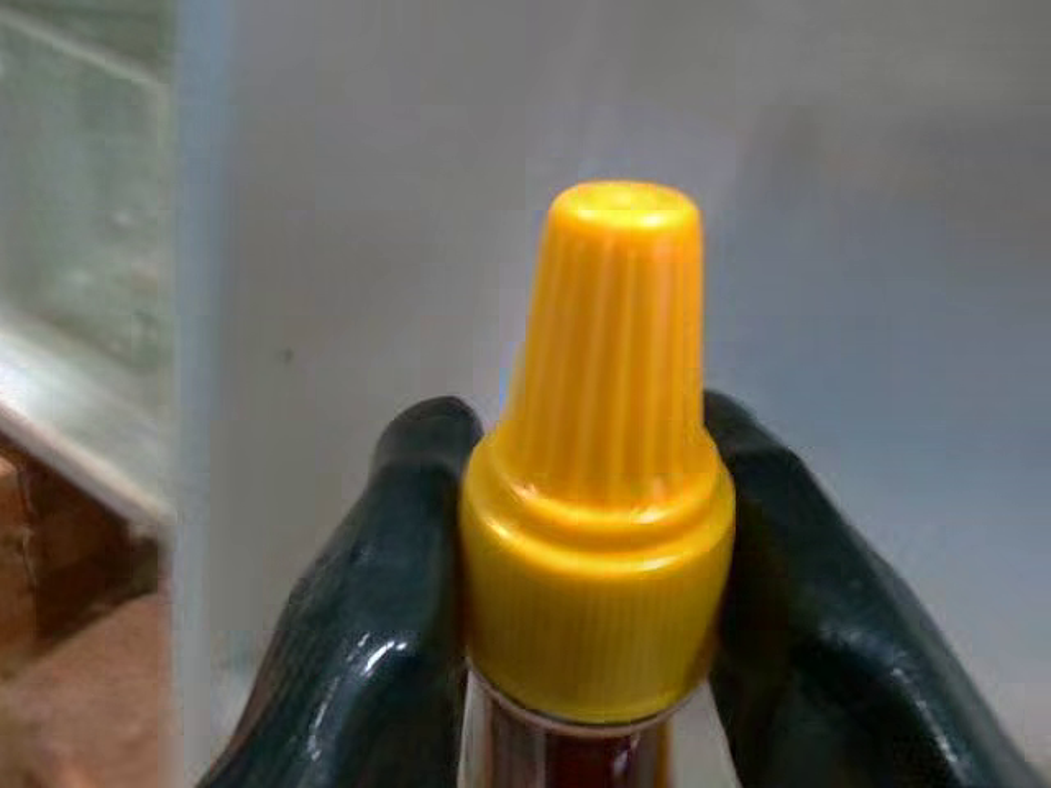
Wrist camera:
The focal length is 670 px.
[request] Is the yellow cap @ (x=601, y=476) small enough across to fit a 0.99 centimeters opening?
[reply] no
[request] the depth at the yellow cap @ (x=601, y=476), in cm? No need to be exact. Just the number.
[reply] 6
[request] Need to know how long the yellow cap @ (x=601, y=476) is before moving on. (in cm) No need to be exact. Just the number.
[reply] 5
